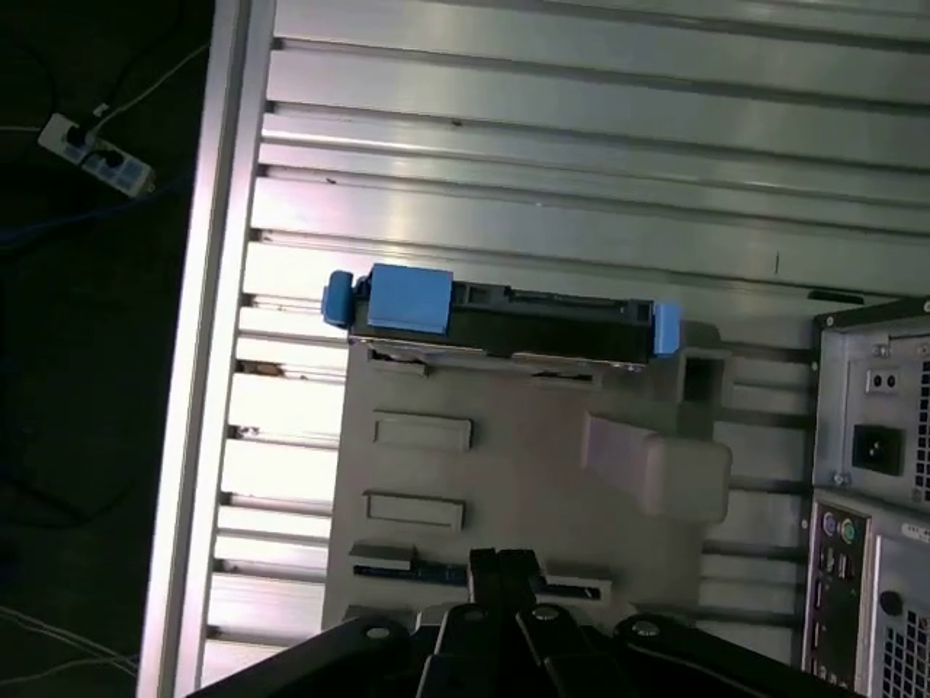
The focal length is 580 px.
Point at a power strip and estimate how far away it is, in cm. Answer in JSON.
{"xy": [96, 151], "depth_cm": 116.1}
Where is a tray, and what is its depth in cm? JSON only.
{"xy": [538, 480], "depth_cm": 33.5}
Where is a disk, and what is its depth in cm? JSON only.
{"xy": [494, 319], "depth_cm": 19.1}
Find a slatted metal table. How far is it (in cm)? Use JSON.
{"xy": [581, 160], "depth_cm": 35.1}
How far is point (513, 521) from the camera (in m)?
0.335
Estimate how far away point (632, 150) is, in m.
0.351
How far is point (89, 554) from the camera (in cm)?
117.1
